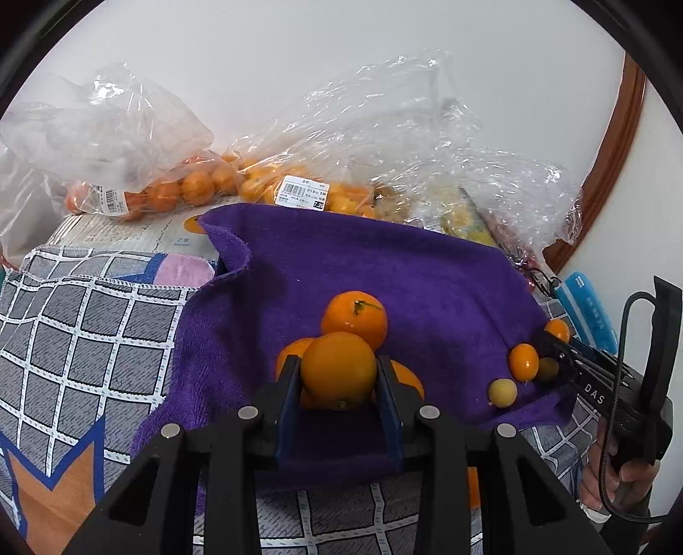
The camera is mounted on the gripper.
How far from the camera would you say the purple towel seen at (384, 265) is? 25.9 cm
Which is the more faraway one, point (407, 143) or point (140, 251)? Point (407, 143)
Need to know how much deeper point (408, 156) is than point (188, 260). 9.3 cm
Would point (478, 271) be more than 19 cm from the camera in this shot? Yes
What's the camera's distance to point (344, 194)? 27.3 cm
Depth of point (245, 139) from the viewer? 27.3 cm
